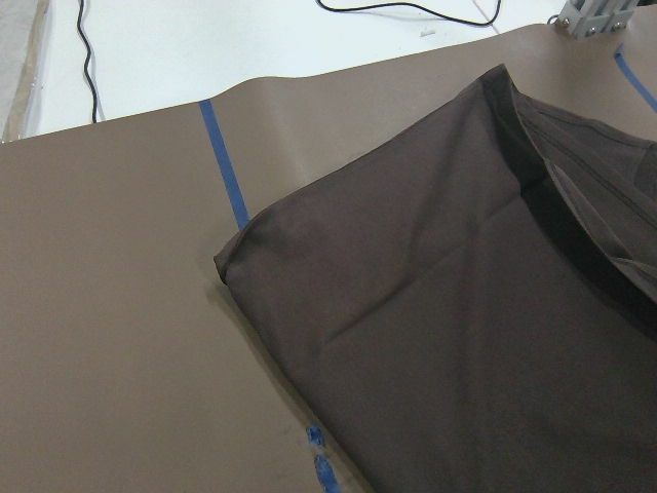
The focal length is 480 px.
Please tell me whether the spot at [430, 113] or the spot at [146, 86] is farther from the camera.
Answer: spot at [146, 86]
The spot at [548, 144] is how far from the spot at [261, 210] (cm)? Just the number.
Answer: 25.7
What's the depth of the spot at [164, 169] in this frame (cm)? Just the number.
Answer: 38.3
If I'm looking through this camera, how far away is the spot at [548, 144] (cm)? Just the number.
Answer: 41.8
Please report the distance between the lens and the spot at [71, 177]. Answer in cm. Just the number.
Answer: 37.5
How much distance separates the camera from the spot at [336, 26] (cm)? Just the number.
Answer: 63.8
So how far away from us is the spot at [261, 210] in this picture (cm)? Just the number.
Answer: 37.0
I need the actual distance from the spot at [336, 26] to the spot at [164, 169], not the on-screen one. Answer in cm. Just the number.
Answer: 37.4
